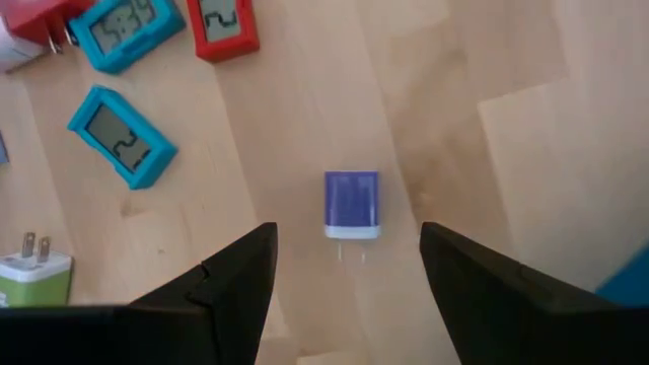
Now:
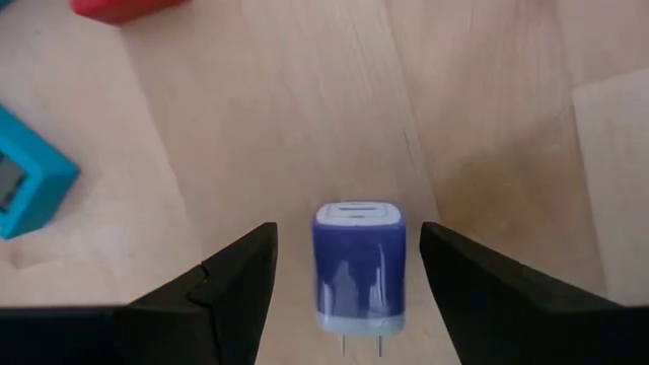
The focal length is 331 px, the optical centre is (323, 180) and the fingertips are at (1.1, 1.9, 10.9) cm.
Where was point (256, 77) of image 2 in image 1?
[295, 95]
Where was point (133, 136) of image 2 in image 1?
[215, 129]
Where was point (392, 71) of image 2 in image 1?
[374, 91]
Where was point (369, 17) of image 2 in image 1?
[361, 61]
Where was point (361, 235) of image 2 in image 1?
[352, 174]
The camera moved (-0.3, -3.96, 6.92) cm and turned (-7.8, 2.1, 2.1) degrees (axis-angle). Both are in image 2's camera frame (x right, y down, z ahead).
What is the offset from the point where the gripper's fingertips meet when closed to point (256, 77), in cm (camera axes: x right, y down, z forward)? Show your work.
Same point in image 1: (295, 95)
Lens distortion: small
Without the rotation = (295, 95) rotated by (7.8, -2.1, -2.1) degrees = (277, 46)
Shift in y = 46 − 77 = -31 px
Pixels from centre = 46 − 180 = -134 px
Depth = (focal length × move down − pixels from centre × move ahead) ÷ shift = (331 × (-3.96) − (-134) × 6.92) ÷ (-31) = (-1310.76 − (-927.28)) ÷ (-31) = -383.48 ÷ (-31) = 12.4 cm
Right of the camera = (x − centre x) × depth ÷ focal length = (256 − 323) × 12.4 ÷ 331 = -2.5 cm
Down from the camera = (y − centre y) × depth ÷ focal length = (77 − 180) × 12.4 ÷ 331 = -3.9 cm
Offset = (right, down, depth) − fingertips = (-2.5, -3.9, 12.4) − (1.1, 1.9, 10.9) = (-3.6, -5.8, 1.5) cm
Would the fingertips close on that exact spot? no
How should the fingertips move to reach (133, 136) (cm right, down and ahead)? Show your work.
Same point in image 1: (215, 129)
Lens distortion: small
Without the rotation = (215, 129) rotated by (7.8, -2.1, -2.1) degrees = (195, 85)
Shift in x = 195 − 133 = 62 px
Pixels from centre = 195 − 323 = -128 px
Depth = (focal length × move right − pixels from centre × move ahead) ÷ shift = (331 × (-0.3) − (-128) × 6.92) ÷ 62 = (-99.3 − (-885.76)) ÷ 62 = 786.46 ÷ 62 = 12.7 cm
Right of the camera = (x − centre x) × depth ÷ focal length = (133 − 323) × 12.7 ÷ 331 = -7.3 cm
Down from the camera = (y − centre y) × depth ÷ focal length = (136 − 180) × 12.7 ÷ 331 = -1.7 cm
Offset = (right, down, depth) − fingertips = (-7.3, -1.7, 12.7) − (1.1, 1.9, 10.9) = (-8.4, -3.6, 1.8) cm
Would the fingertips close on that exact spot? no
